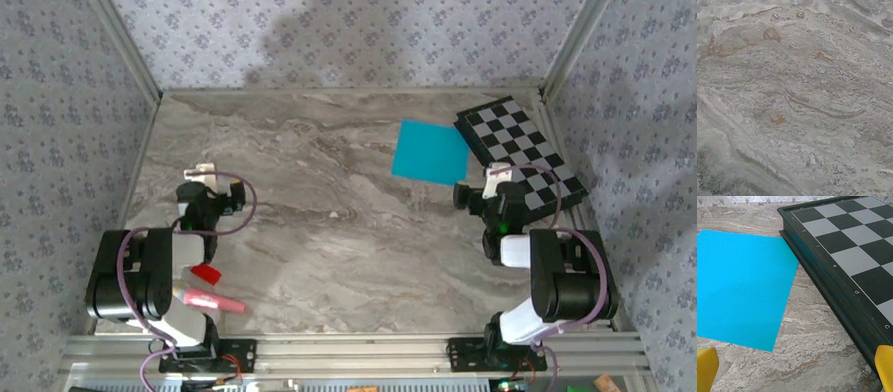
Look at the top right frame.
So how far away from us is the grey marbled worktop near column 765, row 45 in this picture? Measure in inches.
Around 8.4 inches.
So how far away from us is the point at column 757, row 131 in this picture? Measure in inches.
Around 6.8 inches.
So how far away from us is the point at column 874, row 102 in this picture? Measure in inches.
Around 7.7 inches.
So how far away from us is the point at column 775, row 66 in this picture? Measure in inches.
Around 8.0 inches.
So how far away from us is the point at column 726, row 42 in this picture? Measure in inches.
Around 8.3 inches.
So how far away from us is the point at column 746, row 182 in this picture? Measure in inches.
Around 6.1 inches.
